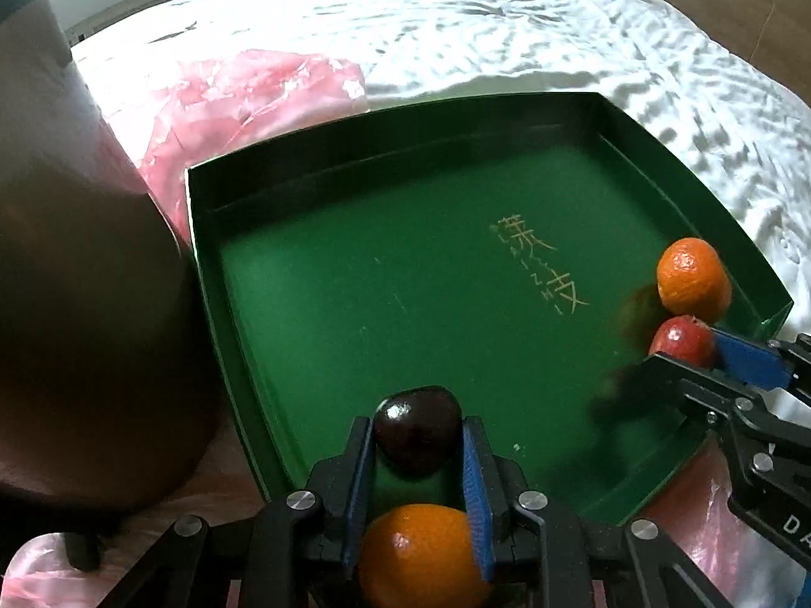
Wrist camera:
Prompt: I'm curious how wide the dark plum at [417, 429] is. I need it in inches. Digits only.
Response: 1.1

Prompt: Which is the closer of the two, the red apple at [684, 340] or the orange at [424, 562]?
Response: orange

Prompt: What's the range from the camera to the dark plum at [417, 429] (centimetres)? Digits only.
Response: 11.1

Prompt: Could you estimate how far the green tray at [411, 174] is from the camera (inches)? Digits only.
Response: 7.9

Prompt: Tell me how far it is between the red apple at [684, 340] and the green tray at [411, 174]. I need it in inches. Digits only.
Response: 6.4

